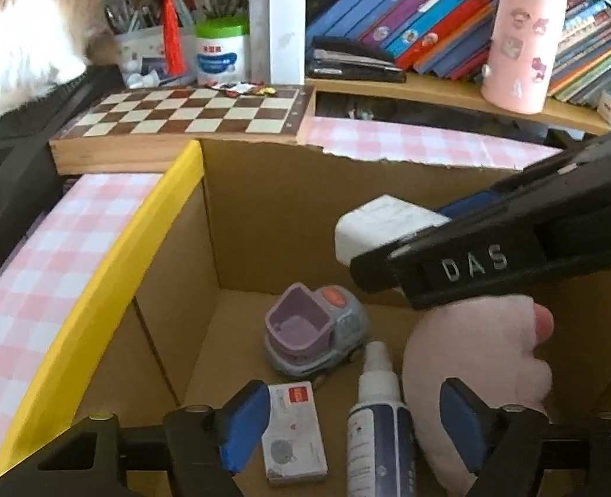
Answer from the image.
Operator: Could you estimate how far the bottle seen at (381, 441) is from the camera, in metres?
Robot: 0.185 m
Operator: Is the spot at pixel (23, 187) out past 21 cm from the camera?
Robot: Yes
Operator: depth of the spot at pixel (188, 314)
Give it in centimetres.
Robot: 24.4 cm
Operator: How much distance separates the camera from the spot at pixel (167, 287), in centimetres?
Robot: 21.2 cm
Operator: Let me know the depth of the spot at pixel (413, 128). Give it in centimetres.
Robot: 52.3 cm
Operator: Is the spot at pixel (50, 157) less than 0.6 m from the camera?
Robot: Yes
